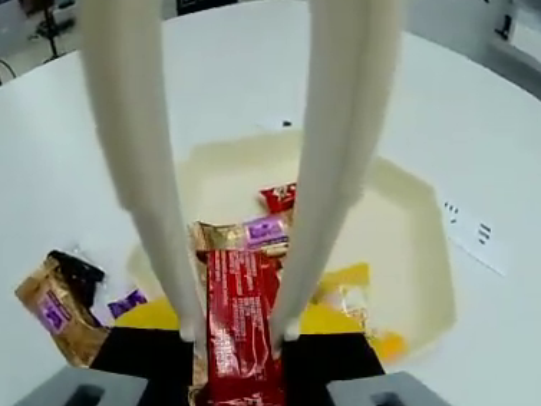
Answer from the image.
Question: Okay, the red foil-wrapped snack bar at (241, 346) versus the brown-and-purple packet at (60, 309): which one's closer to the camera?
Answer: the red foil-wrapped snack bar

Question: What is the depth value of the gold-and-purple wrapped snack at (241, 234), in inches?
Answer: 7.6 inches

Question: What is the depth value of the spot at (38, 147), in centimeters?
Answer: 26.5 centimeters

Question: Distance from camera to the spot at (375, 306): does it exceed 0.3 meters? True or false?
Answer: false

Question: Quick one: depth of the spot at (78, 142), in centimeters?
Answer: 27.3 centimeters

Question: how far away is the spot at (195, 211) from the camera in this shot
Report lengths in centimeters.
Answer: 21.5 centimeters

